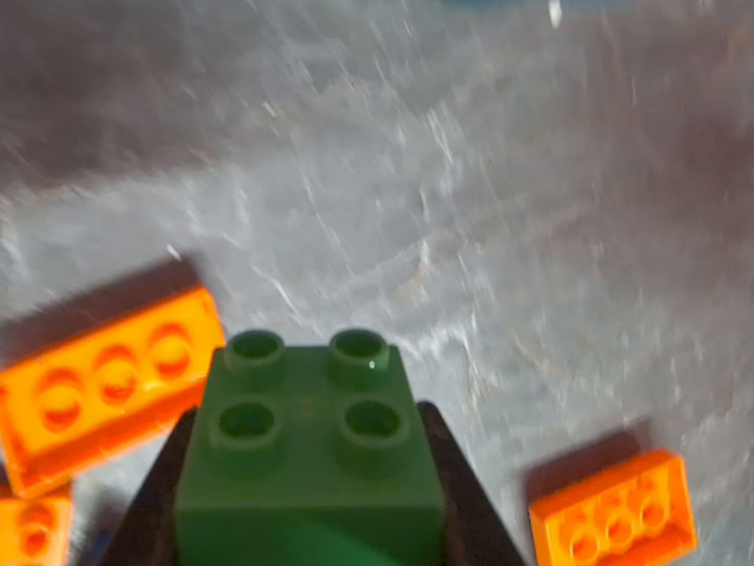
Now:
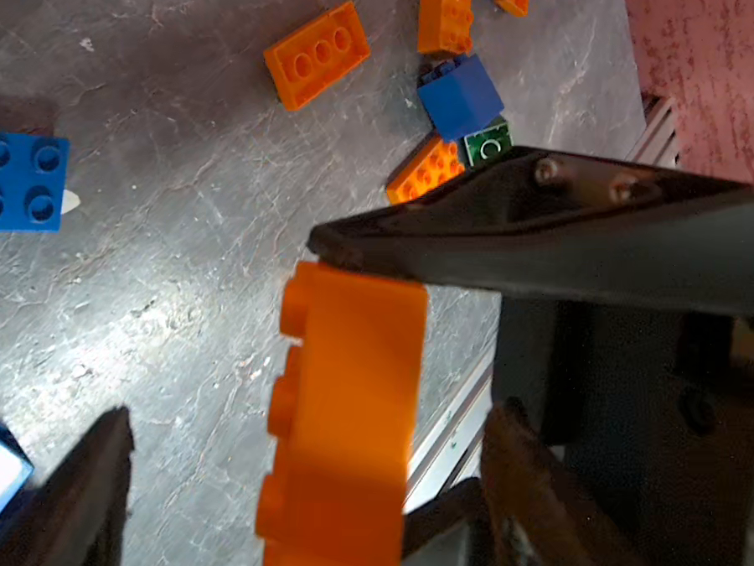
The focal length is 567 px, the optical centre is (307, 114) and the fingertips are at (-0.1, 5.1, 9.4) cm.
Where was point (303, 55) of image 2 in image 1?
[590, 530]
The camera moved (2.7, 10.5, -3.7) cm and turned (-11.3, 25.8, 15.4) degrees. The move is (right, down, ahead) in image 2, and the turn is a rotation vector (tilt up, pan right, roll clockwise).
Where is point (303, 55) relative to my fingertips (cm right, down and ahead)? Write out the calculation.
Same point in image 1: (590, 530)
Lens distortion: small, but non-square pixels can throw off triangulation
Estimated depth ≈ 29.3 cm
Right of the camera = (x − centre x) × depth ÷ focal length = (303 − 307) × 29.3 ÷ 567 = -0.2 cm
Down from the camera = (y − centre y) × depth ÷ focal length = (55 − 114) × 29.3 ÷ 567 = -3.0 cm
From the fingertips = (right, down, depth) − fingertips = (-0.2, -3.0, 29.3) − (-0.1, 5.1, 9.4) = (-0.1, -8.1, 19.9) cm
Would closing now pinch that exact spot? no
